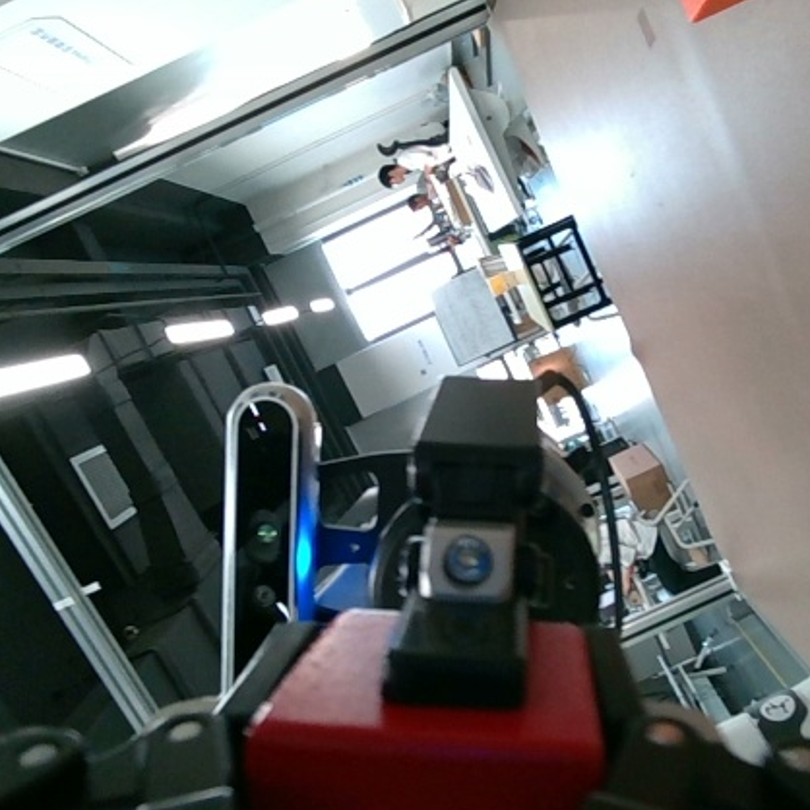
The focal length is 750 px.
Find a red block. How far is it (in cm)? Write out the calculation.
Location: (353, 774)
Edges: (250, 731), (599, 731)
Size in pixels = 599 - 250 = 349 px
Real size ≈ 5.2 cm
Depth = focal length * real size / size in pixels = 750 * 5.2 / 349 = 11.2 cm
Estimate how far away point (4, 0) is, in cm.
211.8
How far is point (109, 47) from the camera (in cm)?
256.4
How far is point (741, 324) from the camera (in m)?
0.752
